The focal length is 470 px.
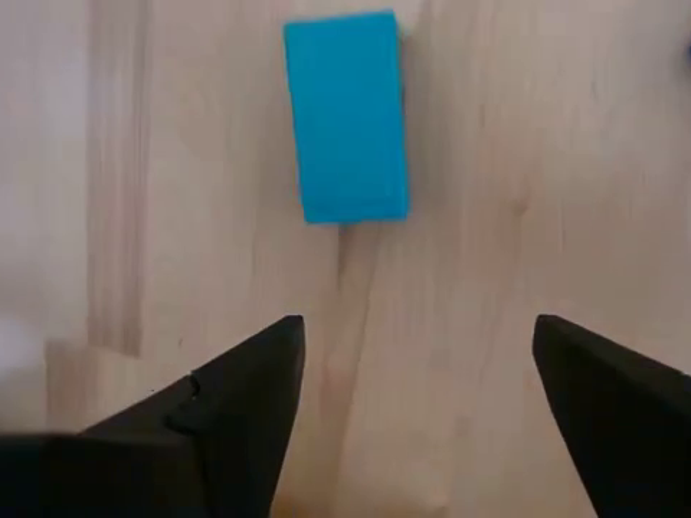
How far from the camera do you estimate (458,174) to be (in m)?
0.154

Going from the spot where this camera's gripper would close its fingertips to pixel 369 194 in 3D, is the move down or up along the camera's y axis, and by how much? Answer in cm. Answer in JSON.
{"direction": "up", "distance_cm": 3.7}

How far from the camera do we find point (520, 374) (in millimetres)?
166

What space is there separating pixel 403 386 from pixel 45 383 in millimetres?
163

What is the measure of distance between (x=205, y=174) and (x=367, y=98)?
7.3cm

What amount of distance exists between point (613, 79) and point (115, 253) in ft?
0.627

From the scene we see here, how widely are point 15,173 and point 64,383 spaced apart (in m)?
0.093

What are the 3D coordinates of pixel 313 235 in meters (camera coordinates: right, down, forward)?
(-0.011, -0.009, 0.172)

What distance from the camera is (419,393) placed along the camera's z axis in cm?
17.8

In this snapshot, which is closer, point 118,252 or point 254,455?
point 254,455

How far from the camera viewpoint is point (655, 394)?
64 mm

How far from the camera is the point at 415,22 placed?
0.146 m

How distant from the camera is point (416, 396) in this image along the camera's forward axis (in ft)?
0.586

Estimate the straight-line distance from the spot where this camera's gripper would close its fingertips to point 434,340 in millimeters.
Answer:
66

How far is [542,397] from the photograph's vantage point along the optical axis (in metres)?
0.167

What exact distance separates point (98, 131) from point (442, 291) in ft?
0.465

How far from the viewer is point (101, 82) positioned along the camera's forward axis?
177 millimetres

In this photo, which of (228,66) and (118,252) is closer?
(228,66)

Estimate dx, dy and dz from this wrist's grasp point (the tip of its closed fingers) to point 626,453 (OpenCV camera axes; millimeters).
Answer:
(25, 13, -38)

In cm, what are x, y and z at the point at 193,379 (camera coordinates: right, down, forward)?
(-2.3, 1.9, 7.5)

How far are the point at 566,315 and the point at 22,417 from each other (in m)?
0.244

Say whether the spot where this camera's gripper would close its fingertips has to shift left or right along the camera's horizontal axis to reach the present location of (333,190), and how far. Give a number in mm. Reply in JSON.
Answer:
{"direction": "left", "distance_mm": 23}

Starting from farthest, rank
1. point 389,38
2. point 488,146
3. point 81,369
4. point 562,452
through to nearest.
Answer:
point 81,369 → point 562,452 → point 488,146 → point 389,38

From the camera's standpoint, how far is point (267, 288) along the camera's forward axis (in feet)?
0.597

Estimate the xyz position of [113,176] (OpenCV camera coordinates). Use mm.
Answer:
(-89, -32, 186)

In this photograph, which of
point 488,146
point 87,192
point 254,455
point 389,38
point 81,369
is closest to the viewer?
point 254,455
